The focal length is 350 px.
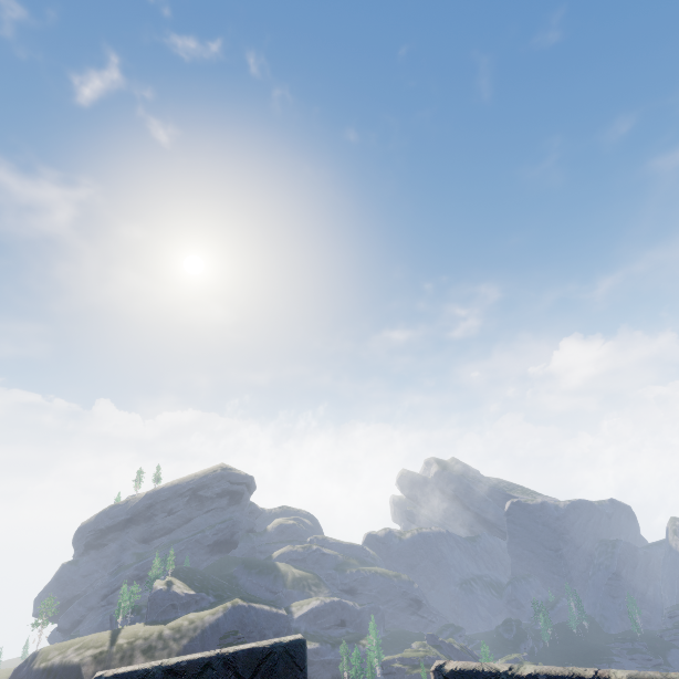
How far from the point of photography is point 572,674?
1.56 metres

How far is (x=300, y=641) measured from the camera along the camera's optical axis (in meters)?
2.48

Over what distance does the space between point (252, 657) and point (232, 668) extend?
0.44 feet

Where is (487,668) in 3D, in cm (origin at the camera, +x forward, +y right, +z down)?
(170, 73, 171)

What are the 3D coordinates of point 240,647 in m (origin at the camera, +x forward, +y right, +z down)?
(2.40, -0.69, 2.25)

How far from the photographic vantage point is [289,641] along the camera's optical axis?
2.47m

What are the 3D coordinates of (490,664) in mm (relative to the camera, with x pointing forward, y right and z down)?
(1708, 752, 1694)

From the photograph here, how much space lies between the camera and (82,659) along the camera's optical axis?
76499mm

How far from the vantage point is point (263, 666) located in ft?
7.73

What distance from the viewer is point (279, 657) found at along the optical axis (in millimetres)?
2401

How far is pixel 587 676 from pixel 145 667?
8.32ft

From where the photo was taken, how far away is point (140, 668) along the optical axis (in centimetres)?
221

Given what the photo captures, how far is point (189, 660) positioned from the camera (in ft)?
7.50

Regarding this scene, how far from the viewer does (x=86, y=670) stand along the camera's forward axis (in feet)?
245
